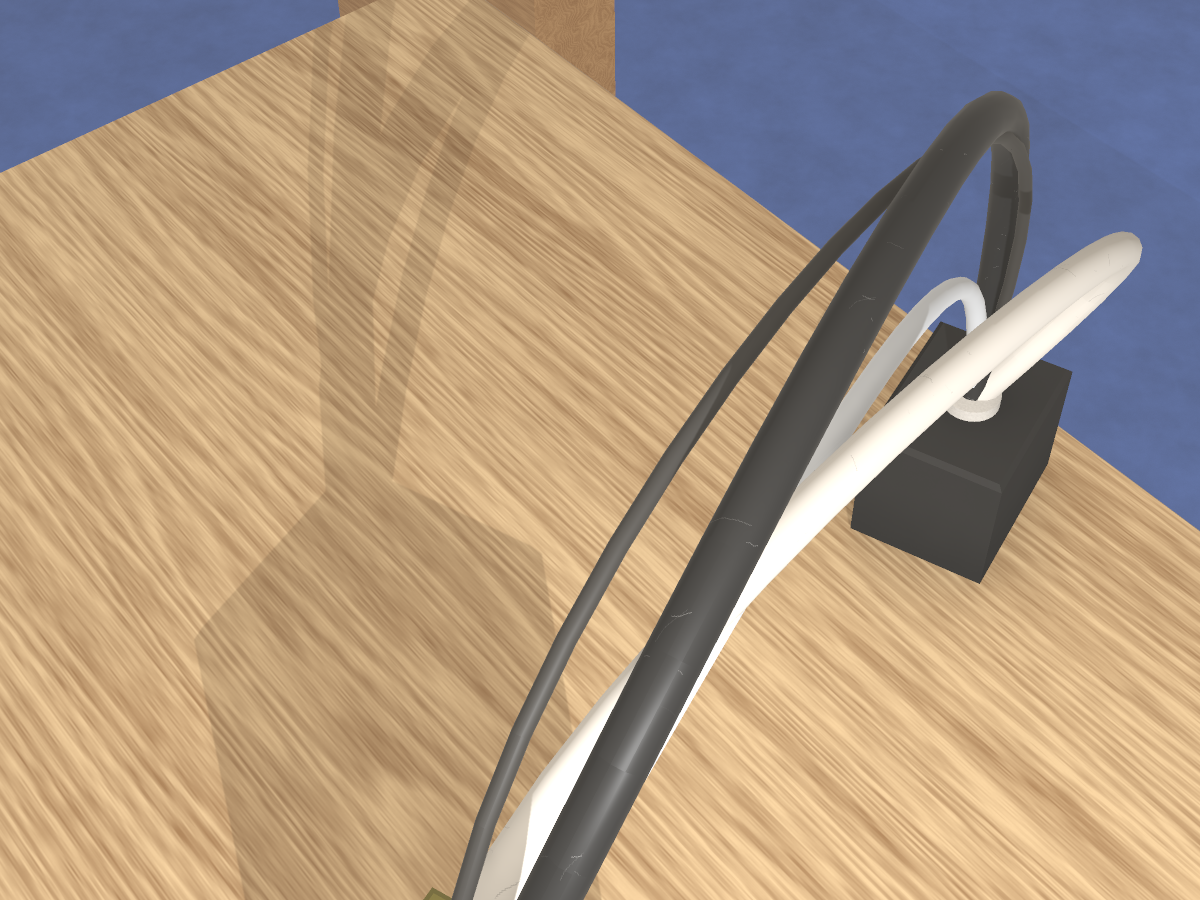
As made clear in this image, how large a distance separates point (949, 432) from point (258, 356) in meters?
0.305

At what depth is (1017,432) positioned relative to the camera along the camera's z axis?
66.8cm

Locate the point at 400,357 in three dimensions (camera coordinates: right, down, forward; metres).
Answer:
(-0.087, -0.040, 0.780)

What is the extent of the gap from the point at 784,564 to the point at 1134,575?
12.61 inches

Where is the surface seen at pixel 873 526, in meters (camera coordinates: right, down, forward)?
(0.108, 0.030, 0.703)

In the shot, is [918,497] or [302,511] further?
[302,511]

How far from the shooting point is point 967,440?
0.665m

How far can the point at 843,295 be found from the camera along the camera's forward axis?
0.369 metres

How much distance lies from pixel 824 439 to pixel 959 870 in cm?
22.9

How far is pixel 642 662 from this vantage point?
33.6 centimetres

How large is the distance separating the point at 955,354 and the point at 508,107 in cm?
47.3

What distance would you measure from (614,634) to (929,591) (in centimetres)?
12.4

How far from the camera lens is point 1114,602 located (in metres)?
0.688

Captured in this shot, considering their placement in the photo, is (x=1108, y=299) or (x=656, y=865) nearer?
(x=656, y=865)

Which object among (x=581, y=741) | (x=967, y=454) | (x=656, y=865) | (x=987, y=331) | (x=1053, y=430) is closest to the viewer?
(x=581, y=741)

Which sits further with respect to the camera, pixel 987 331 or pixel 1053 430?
pixel 1053 430

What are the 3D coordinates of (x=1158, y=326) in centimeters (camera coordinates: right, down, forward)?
(53.9, -11.9, 172.1)

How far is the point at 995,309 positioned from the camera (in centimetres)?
64.5

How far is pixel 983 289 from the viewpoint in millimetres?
640

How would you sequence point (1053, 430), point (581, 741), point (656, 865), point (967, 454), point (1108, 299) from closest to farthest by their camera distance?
point (581, 741) < point (656, 865) < point (967, 454) < point (1053, 430) < point (1108, 299)

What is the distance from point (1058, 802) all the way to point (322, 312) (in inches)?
15.00

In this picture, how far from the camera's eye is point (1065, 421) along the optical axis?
164.1 centimetres

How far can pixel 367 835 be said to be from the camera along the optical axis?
625 millimetres
